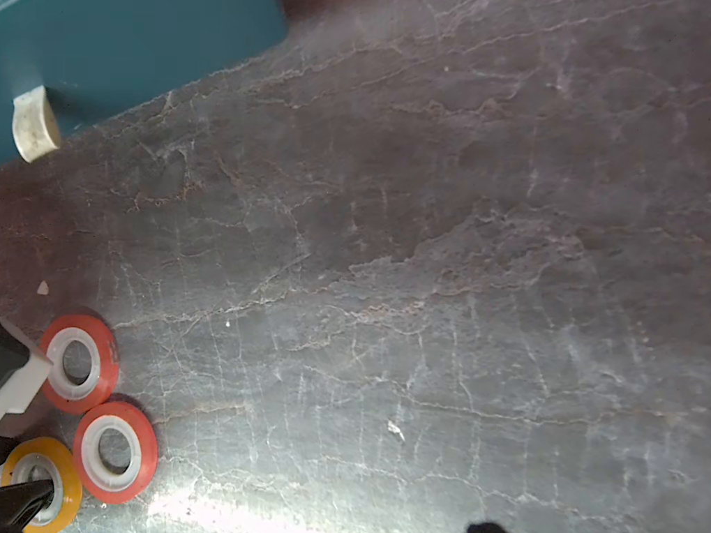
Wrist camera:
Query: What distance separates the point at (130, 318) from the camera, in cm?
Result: About 25.0 centimeters.
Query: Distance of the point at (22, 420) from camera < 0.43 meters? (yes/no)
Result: Yes.
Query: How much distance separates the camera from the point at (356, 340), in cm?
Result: About 23.8 centimeters.
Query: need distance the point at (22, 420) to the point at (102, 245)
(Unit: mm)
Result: About 117 millimeters.
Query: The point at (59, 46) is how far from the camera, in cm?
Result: About 13.2 centimeters.
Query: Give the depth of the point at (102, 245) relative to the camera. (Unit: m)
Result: About 0.255 meters.
